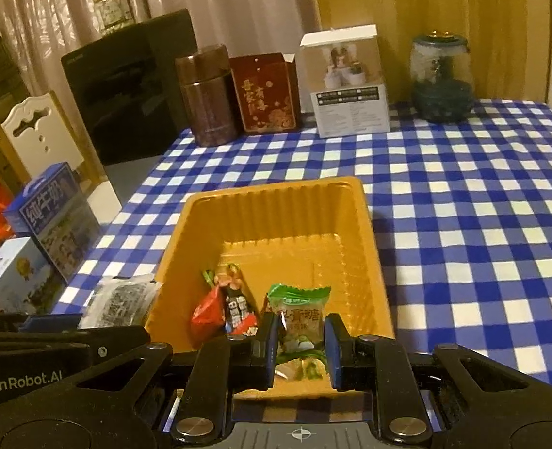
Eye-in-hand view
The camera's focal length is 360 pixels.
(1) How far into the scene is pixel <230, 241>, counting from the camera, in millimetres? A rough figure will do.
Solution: 464 mm.
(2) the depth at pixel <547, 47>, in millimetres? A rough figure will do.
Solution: 549 mm.
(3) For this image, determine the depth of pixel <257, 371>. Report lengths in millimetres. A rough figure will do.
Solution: 88 mm.
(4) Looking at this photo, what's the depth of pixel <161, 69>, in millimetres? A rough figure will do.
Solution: 831 mm.
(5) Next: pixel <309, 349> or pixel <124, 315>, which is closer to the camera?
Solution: Pixel <309, 349>.
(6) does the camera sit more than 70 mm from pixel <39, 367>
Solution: Yes.
